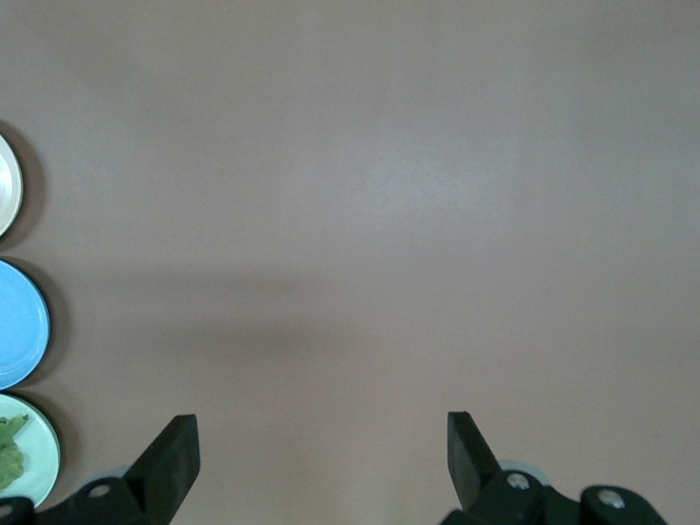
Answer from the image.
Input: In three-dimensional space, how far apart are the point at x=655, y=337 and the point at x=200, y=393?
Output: 693 millimeters.
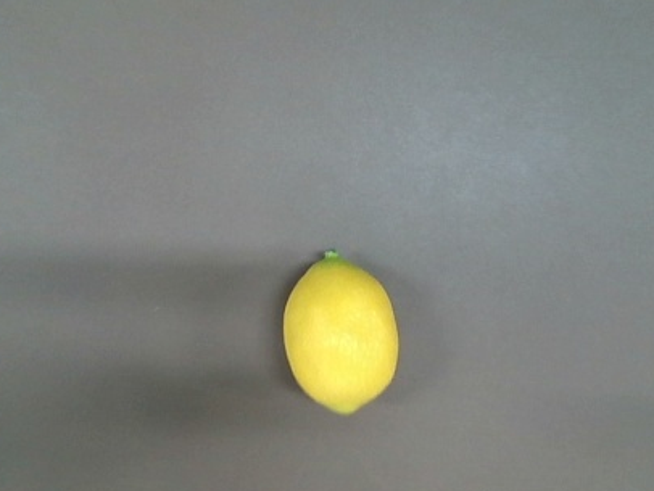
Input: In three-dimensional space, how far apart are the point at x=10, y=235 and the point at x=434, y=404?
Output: 294 millimeters.
